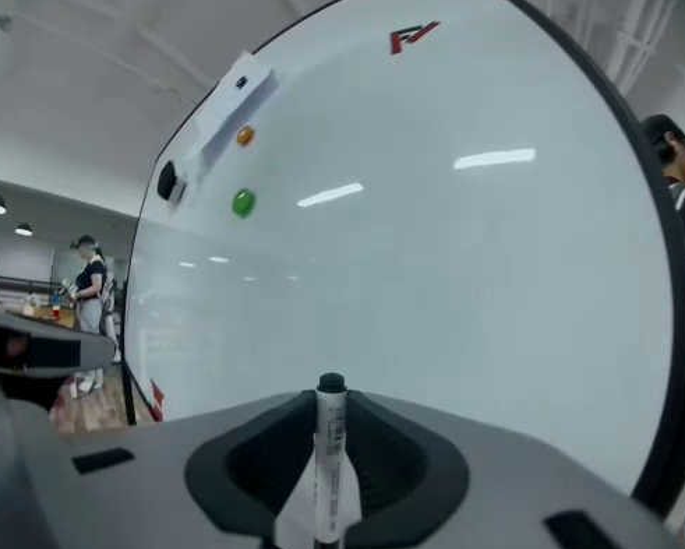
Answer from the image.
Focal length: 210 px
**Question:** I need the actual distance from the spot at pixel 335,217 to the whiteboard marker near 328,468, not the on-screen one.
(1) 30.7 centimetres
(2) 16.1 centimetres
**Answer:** 2

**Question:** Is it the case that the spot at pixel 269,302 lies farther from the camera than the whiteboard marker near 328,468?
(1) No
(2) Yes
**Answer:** 2

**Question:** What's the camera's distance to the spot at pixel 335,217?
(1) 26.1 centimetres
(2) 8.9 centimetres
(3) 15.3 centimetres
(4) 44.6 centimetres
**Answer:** 3

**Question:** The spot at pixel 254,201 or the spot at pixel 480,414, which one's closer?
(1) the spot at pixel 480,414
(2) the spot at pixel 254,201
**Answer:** 1

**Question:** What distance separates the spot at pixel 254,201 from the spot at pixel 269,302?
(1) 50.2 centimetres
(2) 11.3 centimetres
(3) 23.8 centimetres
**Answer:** 2

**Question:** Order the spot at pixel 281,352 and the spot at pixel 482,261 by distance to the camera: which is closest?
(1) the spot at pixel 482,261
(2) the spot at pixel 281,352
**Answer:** 1

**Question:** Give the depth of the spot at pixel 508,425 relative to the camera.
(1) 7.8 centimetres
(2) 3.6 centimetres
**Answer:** 1

